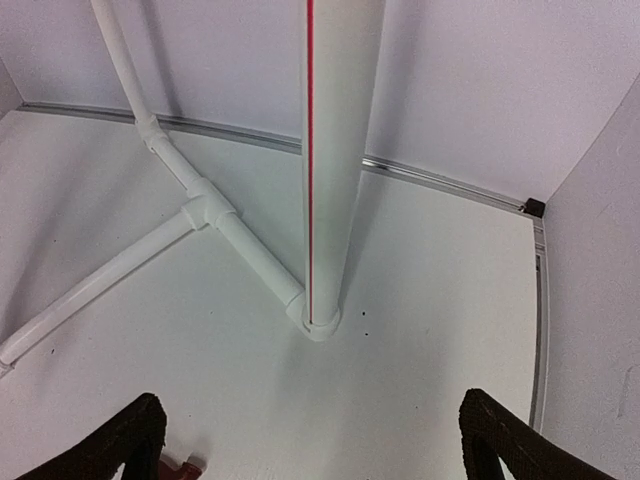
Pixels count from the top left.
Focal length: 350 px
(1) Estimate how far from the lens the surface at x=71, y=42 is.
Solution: Approx. 434 mm
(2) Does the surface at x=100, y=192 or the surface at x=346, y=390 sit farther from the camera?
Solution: The surface at x=100, y=192
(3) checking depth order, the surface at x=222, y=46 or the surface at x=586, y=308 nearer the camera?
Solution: The surface at x=586, y=308
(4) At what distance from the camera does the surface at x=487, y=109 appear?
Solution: Approx. 361 mm
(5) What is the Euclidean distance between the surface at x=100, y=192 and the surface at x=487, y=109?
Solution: Approx. 529 mm
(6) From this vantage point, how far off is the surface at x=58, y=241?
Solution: Approx. 385 mm
